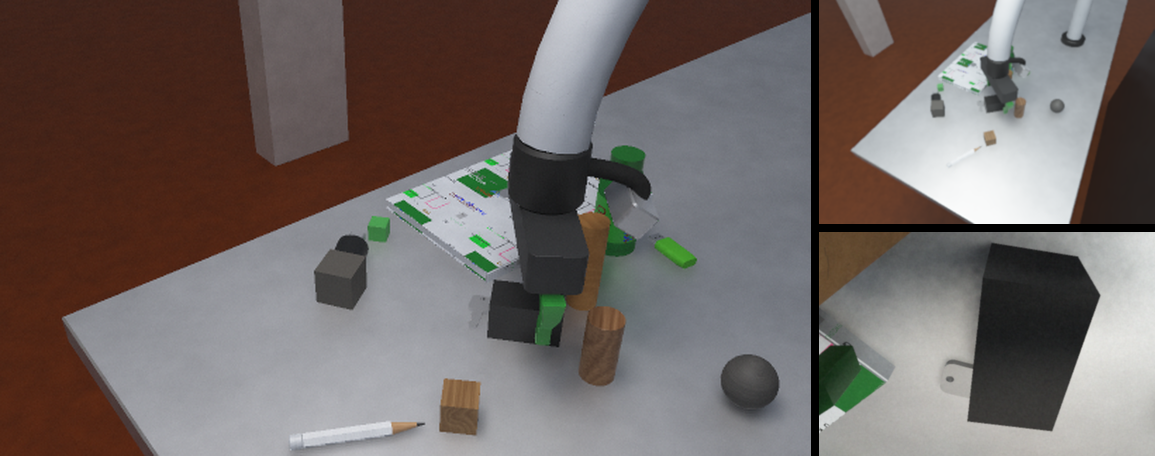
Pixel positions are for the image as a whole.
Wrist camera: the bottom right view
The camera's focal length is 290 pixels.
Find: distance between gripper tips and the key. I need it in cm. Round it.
6 cm
